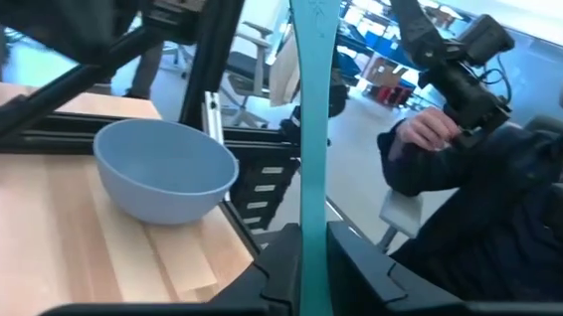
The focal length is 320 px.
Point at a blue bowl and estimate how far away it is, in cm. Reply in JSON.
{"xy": [168, 169], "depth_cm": 40.7}
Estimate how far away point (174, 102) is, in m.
2.529
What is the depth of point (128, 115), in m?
0.517
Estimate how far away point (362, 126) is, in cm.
433.2
